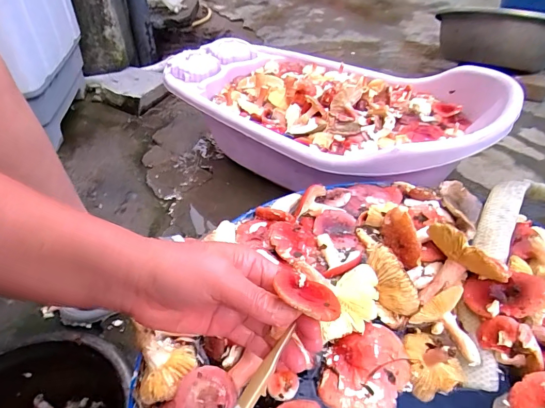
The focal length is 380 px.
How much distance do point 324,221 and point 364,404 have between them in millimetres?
248

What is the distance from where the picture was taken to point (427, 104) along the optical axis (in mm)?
900

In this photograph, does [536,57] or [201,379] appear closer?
[201,379]

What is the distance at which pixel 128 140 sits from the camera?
1119 millimetres

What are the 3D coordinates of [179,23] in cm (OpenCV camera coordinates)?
(-38.6, -74.7, 156.6)

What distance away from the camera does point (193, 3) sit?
192.3cm

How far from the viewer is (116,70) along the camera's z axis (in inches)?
54.22

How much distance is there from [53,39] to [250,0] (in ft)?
5.528

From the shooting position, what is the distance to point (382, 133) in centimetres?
80.3

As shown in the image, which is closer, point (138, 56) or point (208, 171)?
point (208, 171)

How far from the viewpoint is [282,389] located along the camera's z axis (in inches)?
14.48

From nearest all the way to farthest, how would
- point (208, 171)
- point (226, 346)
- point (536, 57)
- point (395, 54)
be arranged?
point (226, 346), point (208, 171), point (536, 57), point (395, 54)

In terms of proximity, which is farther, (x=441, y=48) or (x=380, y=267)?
(x=441, y=48)

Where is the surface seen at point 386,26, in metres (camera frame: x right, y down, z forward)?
(0.579, -0.905, 1.926)

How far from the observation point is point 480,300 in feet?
1.395

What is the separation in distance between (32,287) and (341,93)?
0.737m

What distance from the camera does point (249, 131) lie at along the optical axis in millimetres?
785

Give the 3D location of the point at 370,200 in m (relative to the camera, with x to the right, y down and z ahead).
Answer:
(0.149, -0.005, 0.572)

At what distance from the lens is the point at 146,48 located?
57.63 inches

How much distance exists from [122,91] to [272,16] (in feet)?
4.183

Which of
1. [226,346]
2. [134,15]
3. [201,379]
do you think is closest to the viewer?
[201,379]

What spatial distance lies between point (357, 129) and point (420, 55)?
1.047 meters

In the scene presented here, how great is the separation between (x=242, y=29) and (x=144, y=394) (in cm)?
201.9
